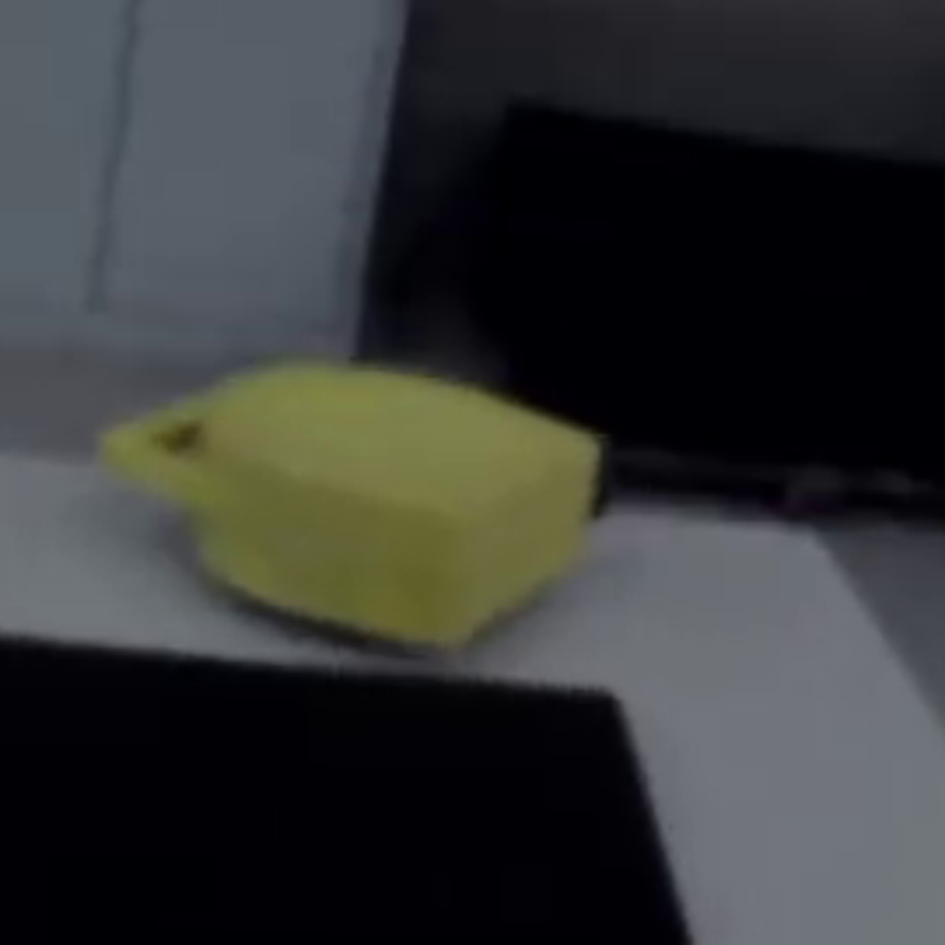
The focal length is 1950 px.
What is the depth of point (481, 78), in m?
3.821
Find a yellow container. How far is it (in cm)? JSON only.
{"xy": [372, 502], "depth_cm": 92.8}
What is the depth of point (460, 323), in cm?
388.6
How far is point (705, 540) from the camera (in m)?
1.193
